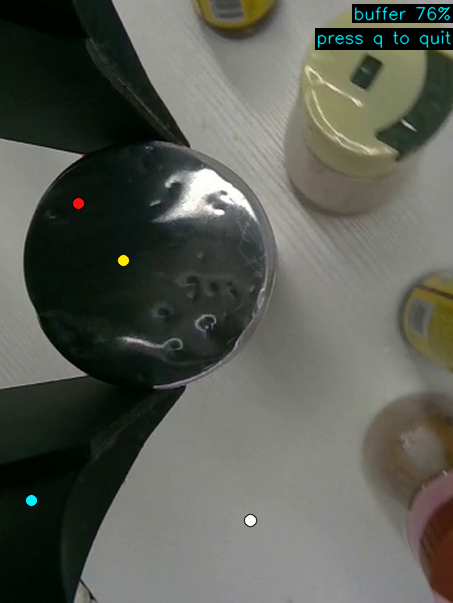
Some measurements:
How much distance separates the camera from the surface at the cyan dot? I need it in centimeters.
5.7 centimeters
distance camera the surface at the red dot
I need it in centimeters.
11.2 centimeters
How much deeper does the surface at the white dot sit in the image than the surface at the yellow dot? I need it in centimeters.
16.3 centimeters
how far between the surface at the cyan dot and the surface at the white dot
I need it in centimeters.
24.0 centimeters
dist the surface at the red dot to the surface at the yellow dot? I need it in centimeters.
1.6 centimeters
